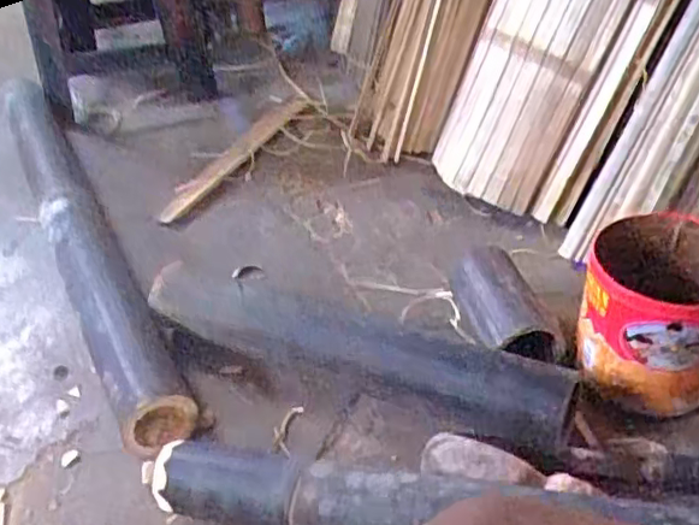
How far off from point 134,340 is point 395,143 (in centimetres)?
56.9

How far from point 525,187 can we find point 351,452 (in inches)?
20.22

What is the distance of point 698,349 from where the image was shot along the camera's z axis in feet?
2.224

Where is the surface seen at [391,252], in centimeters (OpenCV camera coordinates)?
(6.2, -1.5, 106.0)

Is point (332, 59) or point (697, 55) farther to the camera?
point (332, 59)

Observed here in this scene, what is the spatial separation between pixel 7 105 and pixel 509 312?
1.068m

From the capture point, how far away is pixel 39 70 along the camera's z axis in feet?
4.607

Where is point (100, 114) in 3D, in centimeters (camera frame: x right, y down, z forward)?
(-51.0, -30.2, 144.9)

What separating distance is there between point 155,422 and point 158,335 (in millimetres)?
144

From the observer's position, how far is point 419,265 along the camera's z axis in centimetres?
102.6

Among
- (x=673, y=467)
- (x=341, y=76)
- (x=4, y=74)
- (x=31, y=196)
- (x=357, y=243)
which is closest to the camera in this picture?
(x=673, y=467)

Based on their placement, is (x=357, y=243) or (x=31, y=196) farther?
(x=31, y=196)

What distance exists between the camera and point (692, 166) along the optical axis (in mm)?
850

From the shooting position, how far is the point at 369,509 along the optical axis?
1.928ft

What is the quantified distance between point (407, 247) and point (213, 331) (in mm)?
330

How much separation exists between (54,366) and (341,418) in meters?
0.372

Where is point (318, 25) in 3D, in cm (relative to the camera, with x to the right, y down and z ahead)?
(-6.6, -50.0, 150.8)

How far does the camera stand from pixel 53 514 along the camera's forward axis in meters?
0.700

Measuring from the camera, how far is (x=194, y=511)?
655mm

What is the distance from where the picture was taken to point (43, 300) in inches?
38.05

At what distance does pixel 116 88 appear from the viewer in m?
1.424

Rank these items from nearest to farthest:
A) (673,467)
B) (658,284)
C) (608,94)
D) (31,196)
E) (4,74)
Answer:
1. (673,467)
2. (658,284)
3. (608,94)
4. (31,196)
5. (4,74)
